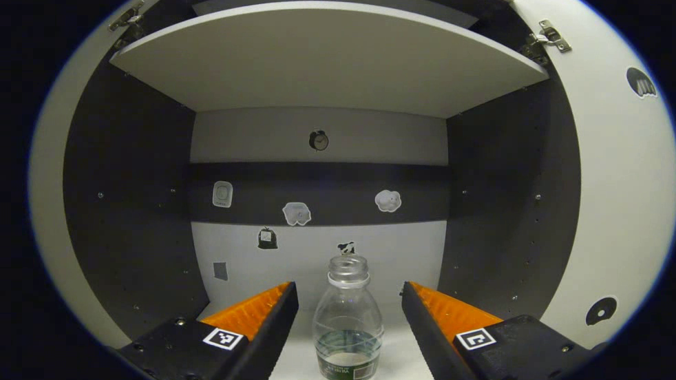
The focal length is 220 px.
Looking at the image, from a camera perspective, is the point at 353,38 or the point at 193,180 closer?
the point at 353,38

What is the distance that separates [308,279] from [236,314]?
0.273m

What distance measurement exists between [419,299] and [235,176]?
1.074 ft

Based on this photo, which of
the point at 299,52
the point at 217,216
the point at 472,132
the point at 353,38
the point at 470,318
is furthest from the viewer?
the point at 217,216

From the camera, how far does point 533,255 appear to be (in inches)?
6.58

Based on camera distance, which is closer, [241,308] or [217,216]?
[241,308]

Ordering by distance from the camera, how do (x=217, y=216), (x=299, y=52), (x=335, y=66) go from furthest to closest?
(x=217, y=216)
(x=335, y=66)
(x=299, y=52)

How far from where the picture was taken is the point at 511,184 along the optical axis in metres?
0.218

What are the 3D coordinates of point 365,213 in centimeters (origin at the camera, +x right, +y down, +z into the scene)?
(4.5, 4.3, 35.4)

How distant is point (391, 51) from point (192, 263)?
0.460 m

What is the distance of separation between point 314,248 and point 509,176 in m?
0.318

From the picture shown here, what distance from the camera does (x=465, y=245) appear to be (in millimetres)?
308

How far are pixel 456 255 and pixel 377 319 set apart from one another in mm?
249

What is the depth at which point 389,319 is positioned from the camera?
32.6 centimetres

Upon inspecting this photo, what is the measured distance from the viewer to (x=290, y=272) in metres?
0.349

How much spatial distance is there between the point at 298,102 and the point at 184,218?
0.292 metres

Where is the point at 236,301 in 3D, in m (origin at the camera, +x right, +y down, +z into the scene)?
(-0.198, 0.240, 0.340)

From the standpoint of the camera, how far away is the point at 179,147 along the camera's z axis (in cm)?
28.6

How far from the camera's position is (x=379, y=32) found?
5.50 inches

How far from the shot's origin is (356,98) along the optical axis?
0.305m

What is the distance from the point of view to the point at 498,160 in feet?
0.788

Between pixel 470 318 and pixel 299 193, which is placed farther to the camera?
pixel 299 193

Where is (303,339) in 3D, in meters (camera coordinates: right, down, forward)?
(-0.060, 0.273, 0.274)
